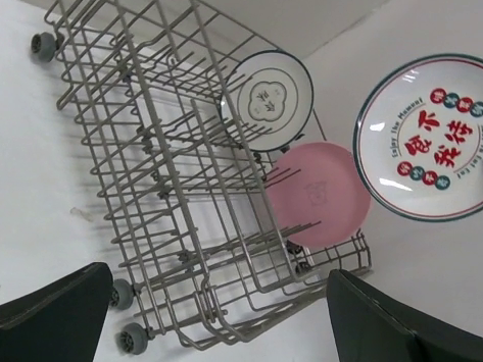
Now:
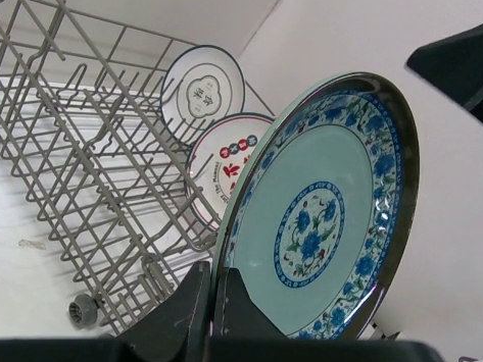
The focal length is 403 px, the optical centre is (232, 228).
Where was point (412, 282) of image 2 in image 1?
hidden
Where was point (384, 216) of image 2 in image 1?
hidden
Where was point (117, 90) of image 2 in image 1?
[185, 65]
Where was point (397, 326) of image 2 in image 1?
hidden
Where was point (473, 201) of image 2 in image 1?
[477, 274]
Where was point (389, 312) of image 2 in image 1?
hidden
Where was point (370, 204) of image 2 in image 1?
hidden
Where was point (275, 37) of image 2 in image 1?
[345, 54]
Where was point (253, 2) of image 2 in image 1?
[338, 16]
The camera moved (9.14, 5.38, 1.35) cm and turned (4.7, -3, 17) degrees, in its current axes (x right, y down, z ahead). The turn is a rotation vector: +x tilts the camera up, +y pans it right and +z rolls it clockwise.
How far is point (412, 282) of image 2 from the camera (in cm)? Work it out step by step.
Same point in image 1: hidden, so can't triangulate
Depth by eye ≈ 84.3 cm
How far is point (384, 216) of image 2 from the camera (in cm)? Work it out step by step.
Same point in image 1: hidden, so can't triangulate
Depth by eye ≈ 23.1 cm
